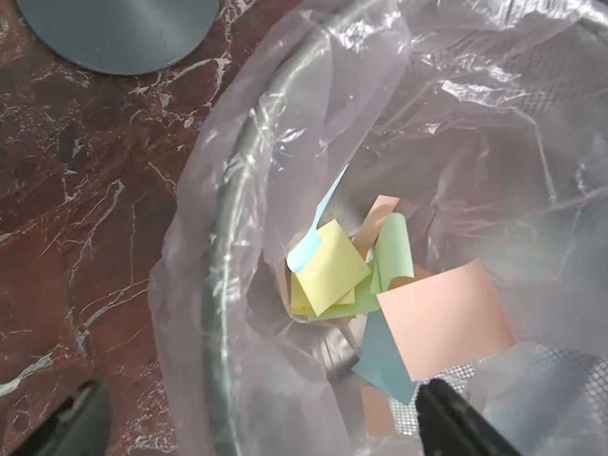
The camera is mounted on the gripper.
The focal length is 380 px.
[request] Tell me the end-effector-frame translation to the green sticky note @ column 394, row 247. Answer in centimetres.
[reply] Right 10.0 centimetres / down 8.7 centimetres / forward 17.4 centimetres.
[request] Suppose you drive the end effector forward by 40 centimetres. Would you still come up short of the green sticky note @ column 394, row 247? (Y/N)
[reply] N.
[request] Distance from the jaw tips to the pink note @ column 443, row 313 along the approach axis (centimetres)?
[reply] 13.0 centimetres.
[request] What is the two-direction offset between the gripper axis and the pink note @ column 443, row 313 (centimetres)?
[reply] Right 12.3 centimetres / down 10.7 centimetres.
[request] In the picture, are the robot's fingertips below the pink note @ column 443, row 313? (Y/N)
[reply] Y.
